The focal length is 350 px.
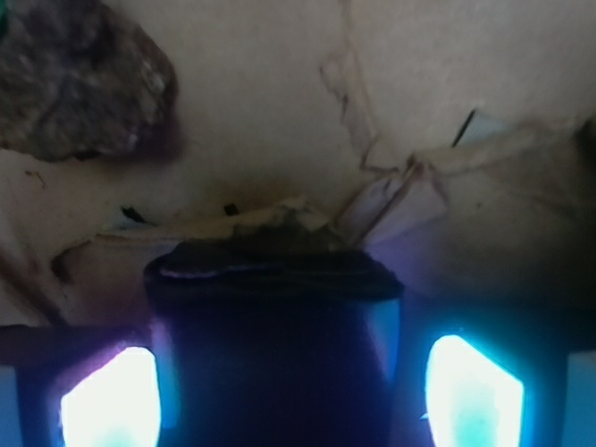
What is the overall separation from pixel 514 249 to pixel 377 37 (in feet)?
0.168

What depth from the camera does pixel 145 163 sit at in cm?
7.6

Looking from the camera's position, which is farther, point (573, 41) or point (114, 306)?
point (114, 306)

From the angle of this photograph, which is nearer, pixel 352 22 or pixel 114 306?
pixel 352 22

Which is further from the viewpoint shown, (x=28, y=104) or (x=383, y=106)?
(x=383, y=106)

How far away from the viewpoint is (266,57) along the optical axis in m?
0.068

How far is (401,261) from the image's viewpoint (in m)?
0.074

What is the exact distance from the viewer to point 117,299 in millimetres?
85

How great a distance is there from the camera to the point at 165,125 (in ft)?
0.240

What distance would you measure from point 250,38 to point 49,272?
0.249 feet

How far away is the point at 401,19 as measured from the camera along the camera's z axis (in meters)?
0.064

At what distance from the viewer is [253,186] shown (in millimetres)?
75

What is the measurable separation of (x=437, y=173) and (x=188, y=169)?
0.052m

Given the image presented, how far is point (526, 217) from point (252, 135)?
0.192ft

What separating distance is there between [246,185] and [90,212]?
0.129 feet

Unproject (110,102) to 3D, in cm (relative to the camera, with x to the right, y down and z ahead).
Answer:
(-2.8, -1.8, 5.0)

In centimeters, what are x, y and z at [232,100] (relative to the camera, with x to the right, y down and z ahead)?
(-1.3, -2.5, 7.1)

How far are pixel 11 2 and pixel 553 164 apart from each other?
0.314ft

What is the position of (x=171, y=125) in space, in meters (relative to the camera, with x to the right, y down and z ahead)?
(-0.027, -0.021, 0.073)

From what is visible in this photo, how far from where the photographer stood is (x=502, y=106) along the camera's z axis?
0.219ft

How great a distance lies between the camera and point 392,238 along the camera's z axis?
0.073 meters
